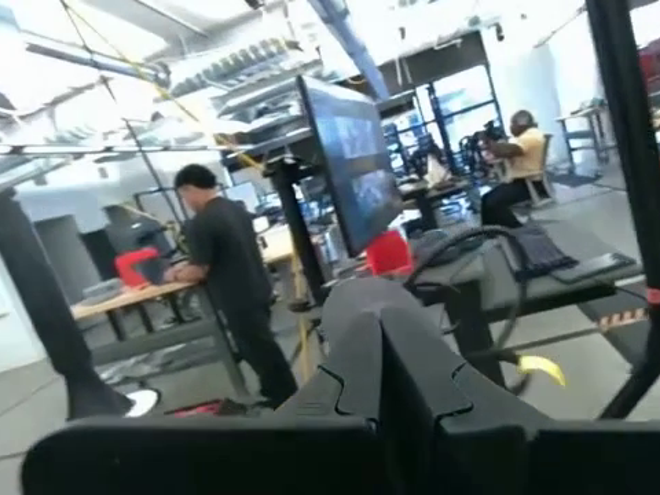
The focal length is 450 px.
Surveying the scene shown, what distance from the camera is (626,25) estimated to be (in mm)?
503

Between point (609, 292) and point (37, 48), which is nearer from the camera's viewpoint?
point (609, 292)

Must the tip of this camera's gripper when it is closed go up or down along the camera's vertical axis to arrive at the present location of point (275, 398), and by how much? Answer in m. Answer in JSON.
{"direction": "down", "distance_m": 0.930}

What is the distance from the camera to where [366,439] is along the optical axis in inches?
1.37

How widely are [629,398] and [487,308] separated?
42.7 cm

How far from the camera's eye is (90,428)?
3.6 cm

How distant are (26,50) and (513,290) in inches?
150.69

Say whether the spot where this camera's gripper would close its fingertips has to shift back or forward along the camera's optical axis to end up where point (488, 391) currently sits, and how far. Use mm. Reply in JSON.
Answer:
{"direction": "back", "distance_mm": 45}

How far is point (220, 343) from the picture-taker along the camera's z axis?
2820 mm

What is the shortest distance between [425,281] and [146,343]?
2.380 m

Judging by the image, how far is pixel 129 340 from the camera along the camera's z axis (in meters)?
2.928

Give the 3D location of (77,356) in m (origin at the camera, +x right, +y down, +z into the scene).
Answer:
(-1.010, 0.438, 1.795)

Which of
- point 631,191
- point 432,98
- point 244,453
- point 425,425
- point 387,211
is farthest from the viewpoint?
point 432,98

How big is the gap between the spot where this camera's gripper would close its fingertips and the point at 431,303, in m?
0.988

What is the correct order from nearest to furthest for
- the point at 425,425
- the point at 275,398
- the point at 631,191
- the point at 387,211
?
the point at 425,425
the point at 631,191
the point at 387,211
the point at 275,398

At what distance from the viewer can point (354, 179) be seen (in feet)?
3.706

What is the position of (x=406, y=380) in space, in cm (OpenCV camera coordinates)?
(1.3, 2.3, 7.8)

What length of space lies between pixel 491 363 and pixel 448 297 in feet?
0.635

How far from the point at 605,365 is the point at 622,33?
2.160m

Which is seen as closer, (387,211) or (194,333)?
(387,211)

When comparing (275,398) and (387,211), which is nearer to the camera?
(387,211)

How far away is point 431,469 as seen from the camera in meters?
0.067

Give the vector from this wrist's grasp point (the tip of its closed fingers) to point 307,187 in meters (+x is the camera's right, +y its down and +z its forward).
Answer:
(-0.074, -0.183, 1.113)

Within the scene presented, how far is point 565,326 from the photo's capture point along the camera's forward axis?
270.5 cm

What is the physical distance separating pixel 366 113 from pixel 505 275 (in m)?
0.652

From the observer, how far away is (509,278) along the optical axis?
1.148 metres

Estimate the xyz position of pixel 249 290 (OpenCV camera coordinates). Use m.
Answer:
(-0.462, 0.251, 2.586)
